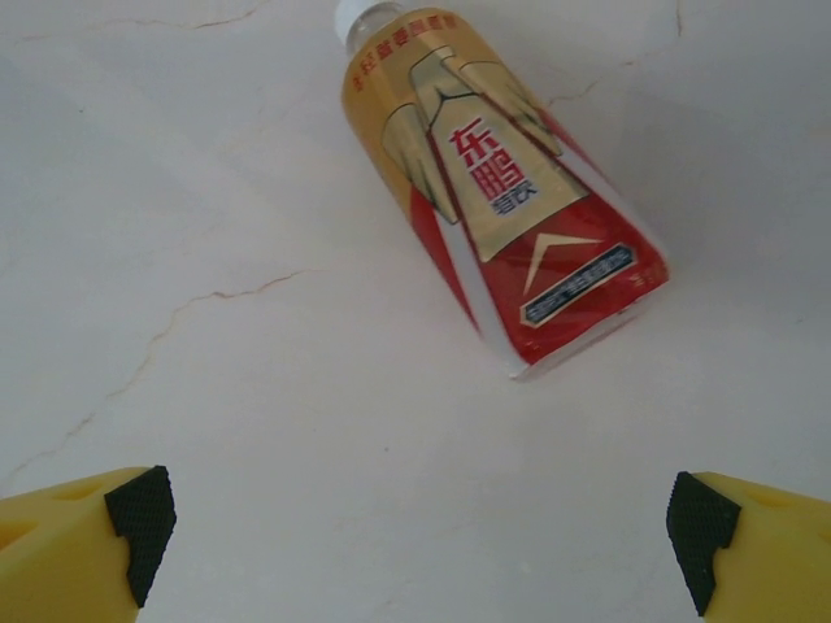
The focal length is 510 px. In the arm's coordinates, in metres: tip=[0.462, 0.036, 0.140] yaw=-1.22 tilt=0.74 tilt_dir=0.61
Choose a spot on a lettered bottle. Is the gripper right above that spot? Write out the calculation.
Lettered bottle: pixel (547, 258)
Spot straight below the gripper: (484, 463)
Offset right in the picture ~ 0.027 m
Offset up in the picture ~ 0.065 m
Picture right, in the arm's axes = (cos(yaw), sin(yaw)) = (cos(-1.22), sin(-1.22)) = (0.344, -0.939)
Picture up, in the arm's axes = (-sin(yaw), cos(yaw)) = (0.939, 0.344)
Move = offset right * picture right + offset up * picture up = 0.027 * (0.344, -0.939) + 0.065 * (0.939, 0.344) = (0.070, -0.003) m
Target = tip + move = (0.462, 0.036) + (0.070, -0.003) = (0.532, 0.033) m
Distance to move = sqrt(0.070**2 + (-0.003)**2) = 0.070 m
Lined up (within 0.02 m)? 0.070 >= 0.02, so no
